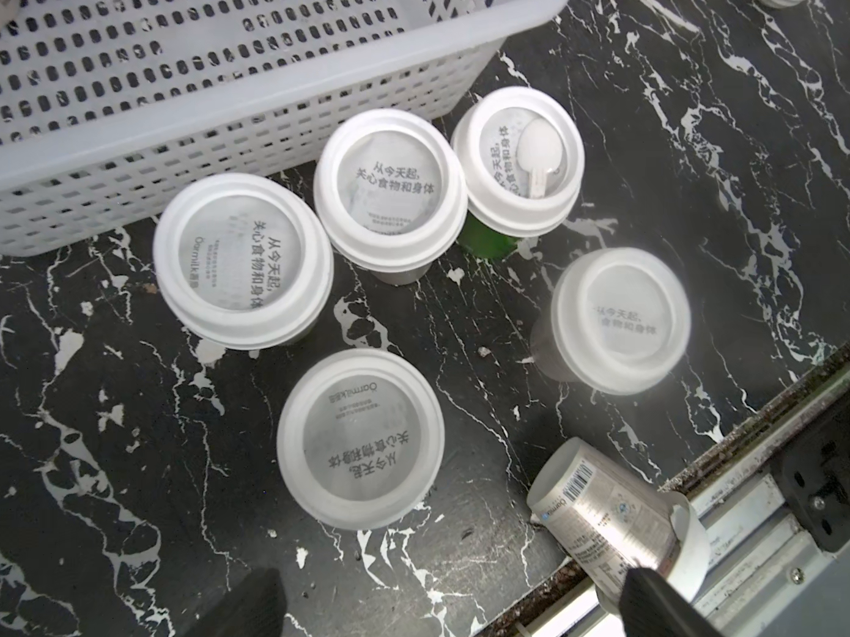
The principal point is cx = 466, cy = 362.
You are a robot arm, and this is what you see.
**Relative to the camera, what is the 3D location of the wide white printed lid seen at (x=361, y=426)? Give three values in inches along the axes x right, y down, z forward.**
(-1.6, 1.1, 7.0)

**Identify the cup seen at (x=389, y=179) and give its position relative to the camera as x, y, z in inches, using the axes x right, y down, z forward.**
(-1.3, -3.2, 7.8)

